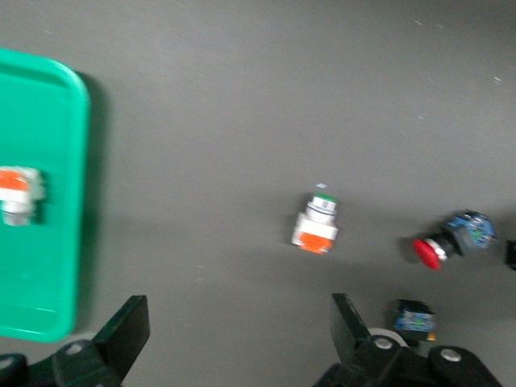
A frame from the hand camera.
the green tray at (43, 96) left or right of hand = left
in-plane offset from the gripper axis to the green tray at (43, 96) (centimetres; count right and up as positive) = [-22.8, 15.7]
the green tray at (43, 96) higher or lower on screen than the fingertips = higher
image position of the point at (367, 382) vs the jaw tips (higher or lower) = lower
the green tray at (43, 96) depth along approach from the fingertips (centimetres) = 19.0
